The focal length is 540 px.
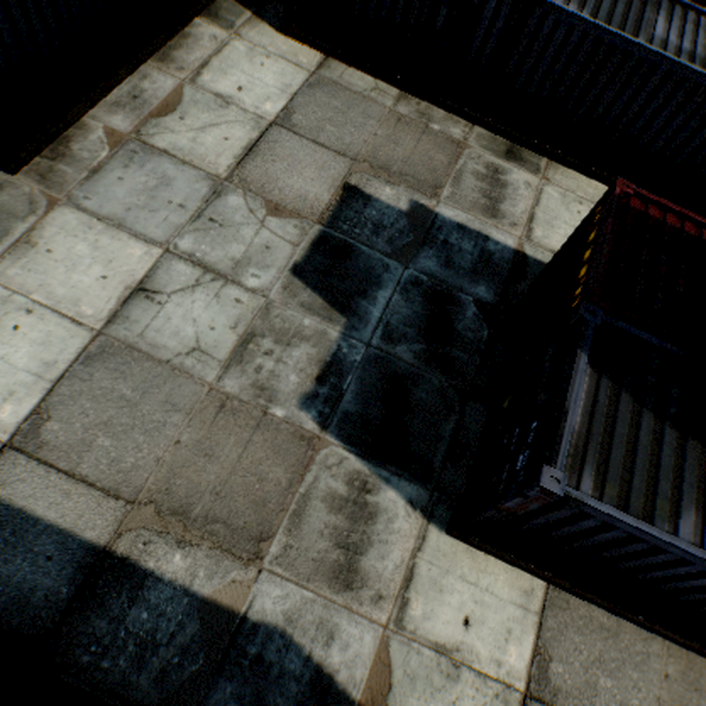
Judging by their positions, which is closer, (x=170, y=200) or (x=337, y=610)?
(x=337, y=610)

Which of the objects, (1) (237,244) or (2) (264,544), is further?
(1) (237,244)

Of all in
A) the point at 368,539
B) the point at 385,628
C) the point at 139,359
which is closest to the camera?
the point at 385,628

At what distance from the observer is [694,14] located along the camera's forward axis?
1133cm

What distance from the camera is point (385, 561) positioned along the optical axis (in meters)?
7.86

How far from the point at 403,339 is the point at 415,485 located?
8.53 feet

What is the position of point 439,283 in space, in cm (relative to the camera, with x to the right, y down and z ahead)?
(168, -135, 1038)

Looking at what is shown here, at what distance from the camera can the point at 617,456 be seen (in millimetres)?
6010

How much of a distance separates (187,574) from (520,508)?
4451 mm

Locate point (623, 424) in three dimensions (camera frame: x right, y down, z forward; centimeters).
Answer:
(317, 82, 622)

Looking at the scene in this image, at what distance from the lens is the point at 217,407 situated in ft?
27.8

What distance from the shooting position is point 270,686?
6924mm

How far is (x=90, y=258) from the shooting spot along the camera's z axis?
928 cm

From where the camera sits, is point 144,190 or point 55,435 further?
point 144,190

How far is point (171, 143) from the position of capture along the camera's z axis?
10.8 m

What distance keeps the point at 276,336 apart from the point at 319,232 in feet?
7.98

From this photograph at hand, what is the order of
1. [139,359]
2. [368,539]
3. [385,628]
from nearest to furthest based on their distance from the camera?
[385,628] → [368,539] → [139,359]

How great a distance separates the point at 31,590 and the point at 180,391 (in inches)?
123

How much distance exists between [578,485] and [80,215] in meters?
9.01

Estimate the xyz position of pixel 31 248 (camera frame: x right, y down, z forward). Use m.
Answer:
(-5.33, -1.75, 9.17)

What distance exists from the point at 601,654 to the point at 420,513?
325 cm

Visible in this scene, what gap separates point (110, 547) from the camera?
734 cm

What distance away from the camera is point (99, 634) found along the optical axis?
6.87 meters
